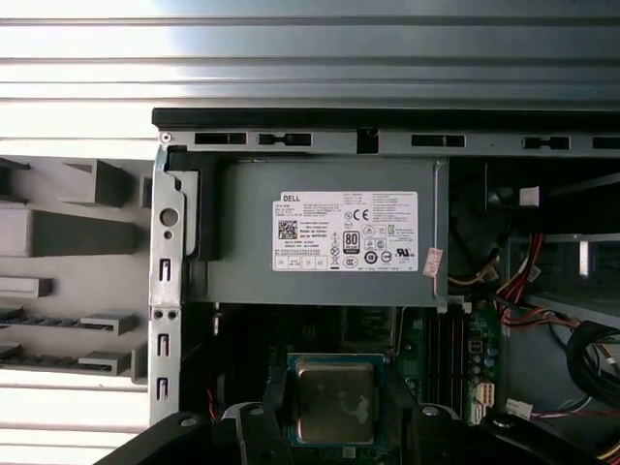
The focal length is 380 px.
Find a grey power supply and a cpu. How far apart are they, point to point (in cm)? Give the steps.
Grey power supply: at (320, 243), depth: about 20.6 cm
Cpu: at (334, 401), depth: about 14.7 cm
Offset in the image plane: about 6.0 cm
Depth offset = 20.6 - 14.7 = 5.9 cm
Distance = sqrt(offset in the image plane^2 + depth offset^2) = sqrt(6.0^2 + 5.9^2) = 8.4 cm
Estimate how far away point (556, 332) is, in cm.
34.9
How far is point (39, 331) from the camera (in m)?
0.365
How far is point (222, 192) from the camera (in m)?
0.207
